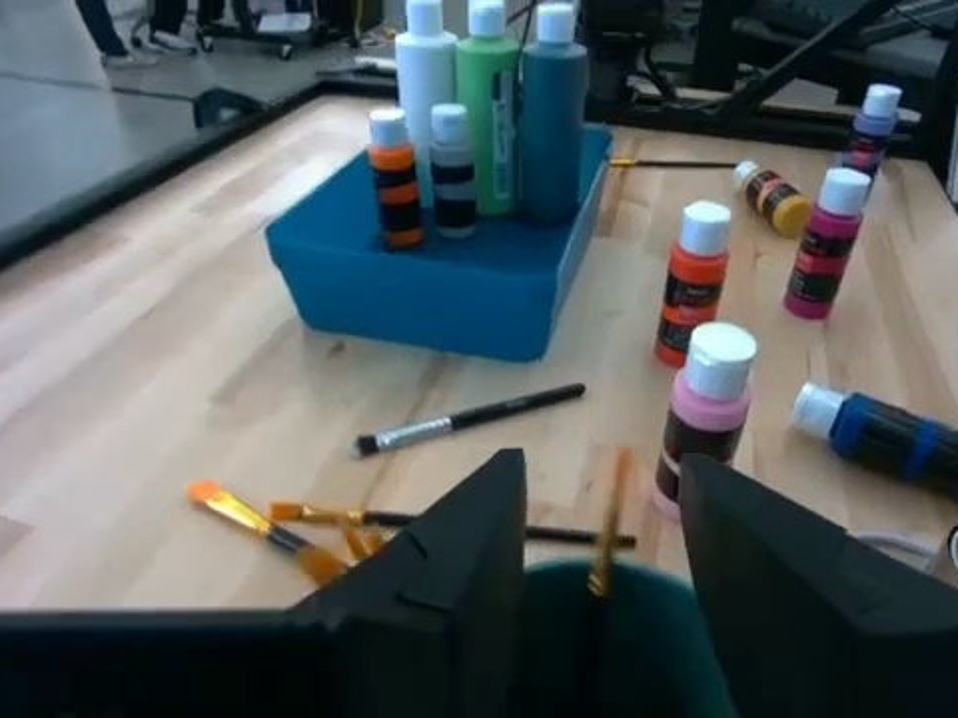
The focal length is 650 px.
Input: Along the direction of approach, how far does the brush at [204, 497] lie ahead of the tips?
Output: 17.5 cm
Input: which direction should the robot hand go, and how much, to face the brush at [204, 497] straight on
Output: Left 17.7 cm, down 11.2 cm
